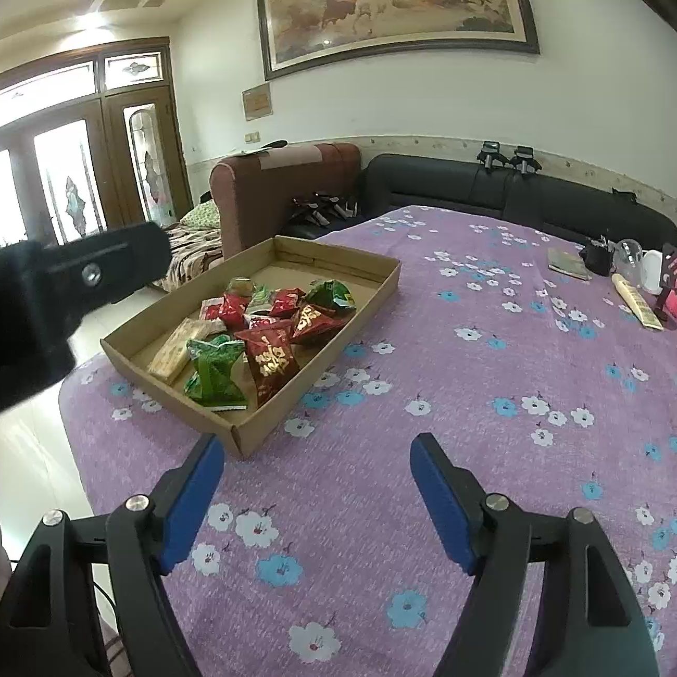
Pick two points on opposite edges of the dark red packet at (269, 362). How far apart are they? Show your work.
Physical size ~ 3.6 cm
Opposite edges: (250, 369), (293, 354)
Size in the image = sqrt((293 - 250)**2 + (369 - 354)**2) = 46 px
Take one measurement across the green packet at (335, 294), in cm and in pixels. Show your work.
Physical size ~ 4.6 cm
Opposite edges: (310, 290), (352, 297)
Size in the image = sqrt((352 - 310)**2 + (297 - 290)**2) = 43 px
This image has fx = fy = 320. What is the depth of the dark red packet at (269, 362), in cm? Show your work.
Depth = focal length * physical size / size in the image = 320 * 3.6 / 46 = 25.0 cm
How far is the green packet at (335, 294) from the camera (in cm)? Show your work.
Depth = focal length * physical size / size in the image = 320 * 4.6 / 43 = 34.2 cm
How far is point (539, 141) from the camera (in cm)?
105.6
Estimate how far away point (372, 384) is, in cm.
26.0
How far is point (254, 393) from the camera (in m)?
0.256
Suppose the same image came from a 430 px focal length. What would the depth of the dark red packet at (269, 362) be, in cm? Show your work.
Depth = focal length * physical size / size in the image = 430 * 3.6 / 46 = 33.7 cm
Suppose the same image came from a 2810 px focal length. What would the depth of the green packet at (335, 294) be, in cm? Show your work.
Depth = focal length * physical size / size in the image = 2810 * 4.6 / 43 = 300.6 cm
